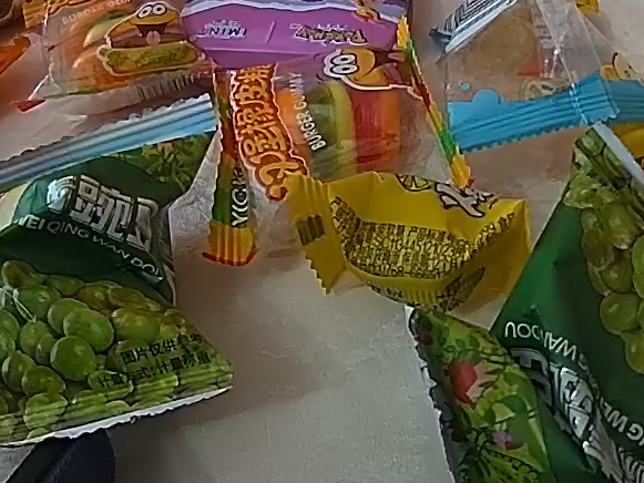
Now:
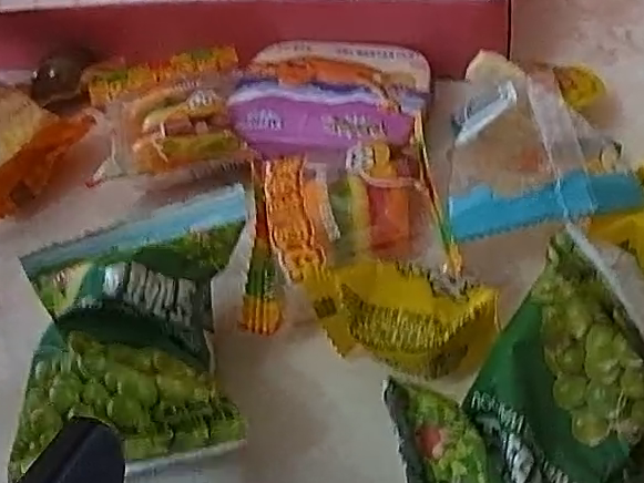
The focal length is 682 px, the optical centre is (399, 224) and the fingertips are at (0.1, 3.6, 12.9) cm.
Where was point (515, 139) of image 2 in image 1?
[516, 43]
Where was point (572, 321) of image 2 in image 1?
[615, 232]
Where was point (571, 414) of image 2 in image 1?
[623, 340]
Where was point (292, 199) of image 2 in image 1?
[263, 109]
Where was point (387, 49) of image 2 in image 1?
out of view
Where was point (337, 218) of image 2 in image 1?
[318, 127]
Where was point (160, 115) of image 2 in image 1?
[104, 27]
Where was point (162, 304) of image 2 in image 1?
[118, 223]
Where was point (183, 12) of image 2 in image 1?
out of view
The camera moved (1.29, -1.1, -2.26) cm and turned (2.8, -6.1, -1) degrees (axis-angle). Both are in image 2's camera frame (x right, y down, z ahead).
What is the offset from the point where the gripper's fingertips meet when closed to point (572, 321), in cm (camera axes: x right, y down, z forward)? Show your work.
In image 1: (615, 232)
Lens distortion: small
Without the rotation = (615, 232) rotated by (-2.8, 6.1, 1) degrees = (698, 271)
Disparity in x = 698 - 572 = 126 px
Pixels from centre = 698 - 399 = 299 px
Depth = (focal length × move right - pixels from centre × move ahead) / disparity = (682 × 1.29 - 299 × (-2.26)) / 126 = (879.78 - (-675.74)) / 126 = 1555.52 / 126 = 12.3 cm
Right of the camera = (x - centre x) × depth / focal length = (572 - 399) × 12.3 / 682 = 3.1 cm
Down from the camera = (y - centre y) × depth / focal length = (321 - 224) × 12.3 / 682 = 1.7 cm
From the fingertips = (right, down, depth) - fingertips = (3.1, 1.7, 12.3) - (0.1, 3.6, 12.9) = (3.0, -1.9, -0.6) cm
If I closed now, would that point be between the fingertips? no
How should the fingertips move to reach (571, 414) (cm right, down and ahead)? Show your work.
In image 1: (623, 340)
Lens distortion: small
Without the rotation = (623, 340) rotated by (-2.8, 6.1, 1) degrees = (707, 385)
Disparity in x = 707 - 571 = 136 px
Pixels from centre = 707 - 399 = 308 px
Depth = (focal length × move right - pixels from centre × move ahead) / disparity = (682 × 1.29 - 308 × (-2.26)) / 136 = (879.78 - (-696.08)) / 136 = 1575.86 / 136 = 11.6 cm
Right of the camera ≈ 3.1 cm
Down from the camera ≈ 3.4 cm
From the fingertips = (right, down, depth) - fingertips = (3.1, 3.4, 11.6) - (0.1, 3.6, 12.9) = (3.0, -0.2, -1.3) cm
If I closed now, would that point be between the fingertips? maybe
